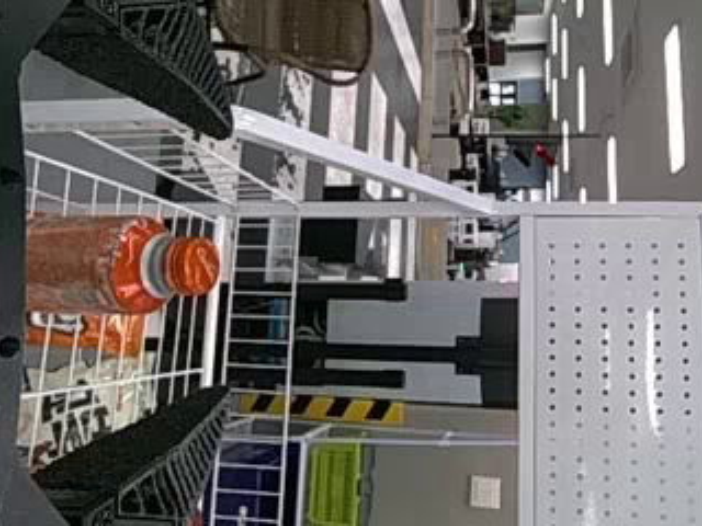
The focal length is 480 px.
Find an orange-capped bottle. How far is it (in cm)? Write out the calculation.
Pixel: (108, 264)
Edges: (122, 218), (122, 312)
Span in pixels = 312 - 218 = 94 px
Physical span: about 6.0 cm
Depth = focal length * physical span / span in pixels = 480 * 6.0 / 94 = 30.6 cm
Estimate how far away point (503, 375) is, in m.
1.415
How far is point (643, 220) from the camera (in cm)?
47.4
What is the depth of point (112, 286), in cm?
27.9
